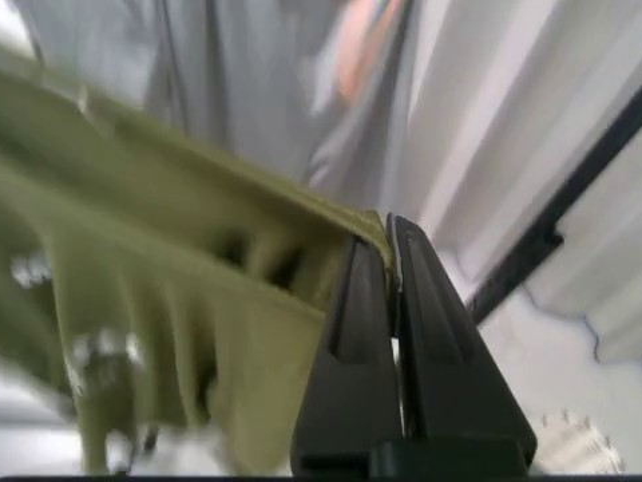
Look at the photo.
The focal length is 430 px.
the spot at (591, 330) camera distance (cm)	125.4
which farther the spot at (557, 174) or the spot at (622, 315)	spot at (622, 315)
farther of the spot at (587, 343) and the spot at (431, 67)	spot at (587, 343)
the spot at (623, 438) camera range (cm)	108.8
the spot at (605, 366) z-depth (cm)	120.2
